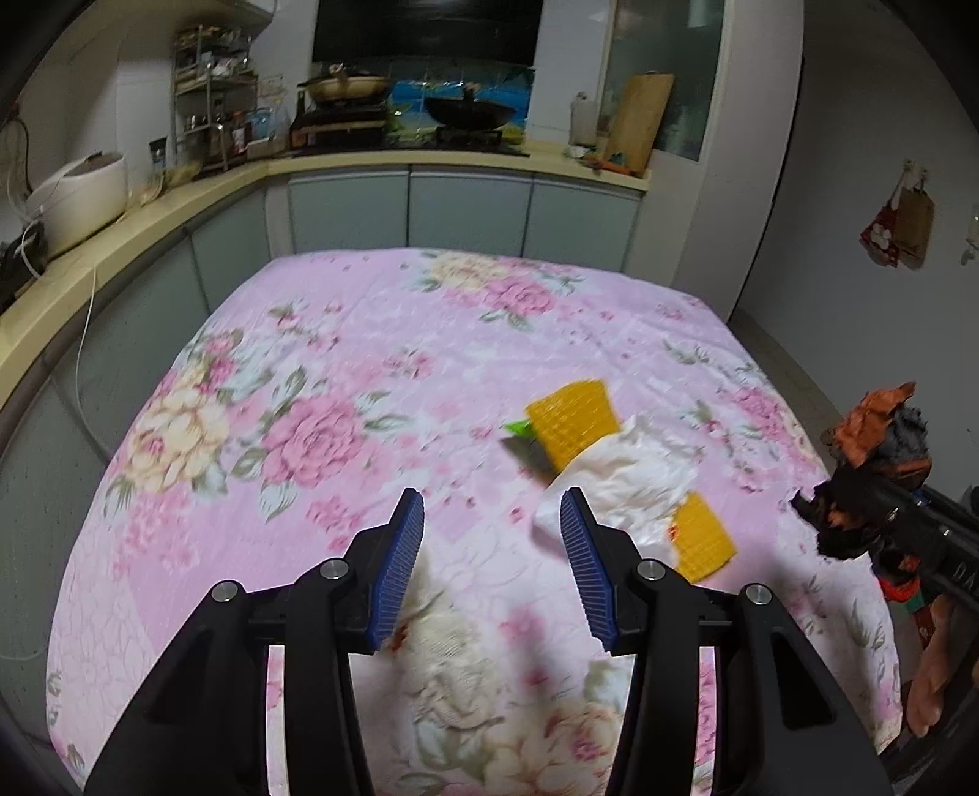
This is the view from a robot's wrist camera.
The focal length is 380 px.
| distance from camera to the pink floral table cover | 282 mm |
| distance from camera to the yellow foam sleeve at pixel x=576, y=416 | 217 mm |
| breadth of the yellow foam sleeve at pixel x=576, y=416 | 38 mm |
